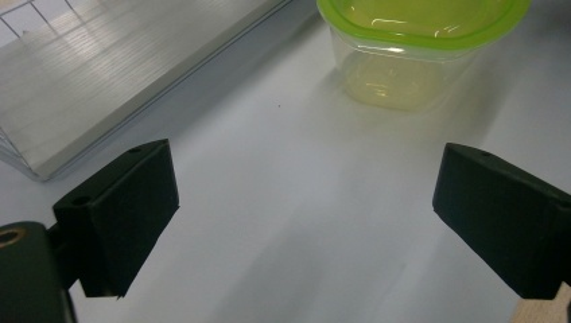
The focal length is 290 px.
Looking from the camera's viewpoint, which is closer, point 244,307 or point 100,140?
point 244,307

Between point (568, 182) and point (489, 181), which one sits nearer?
point (489, 181)

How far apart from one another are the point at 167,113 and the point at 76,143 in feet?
0.193

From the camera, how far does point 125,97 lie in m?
0.200

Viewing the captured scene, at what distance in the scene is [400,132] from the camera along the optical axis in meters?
0.181

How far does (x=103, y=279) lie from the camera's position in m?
0.067

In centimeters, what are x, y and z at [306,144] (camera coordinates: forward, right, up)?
(18.2, 1.3, 1.1)

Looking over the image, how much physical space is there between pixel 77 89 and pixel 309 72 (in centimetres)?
16.8

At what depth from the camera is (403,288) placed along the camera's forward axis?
13.4cm

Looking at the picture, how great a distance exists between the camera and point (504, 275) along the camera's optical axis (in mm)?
72

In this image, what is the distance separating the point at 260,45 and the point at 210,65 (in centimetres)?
4.4

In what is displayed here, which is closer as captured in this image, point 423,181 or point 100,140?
point 423,181

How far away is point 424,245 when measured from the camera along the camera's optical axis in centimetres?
14.4

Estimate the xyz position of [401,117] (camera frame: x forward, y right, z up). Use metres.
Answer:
(0.188, 0.075, 0.028)

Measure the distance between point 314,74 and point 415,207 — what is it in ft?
0.387

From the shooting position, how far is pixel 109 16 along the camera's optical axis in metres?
0.256

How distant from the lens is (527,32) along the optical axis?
0.221 metres
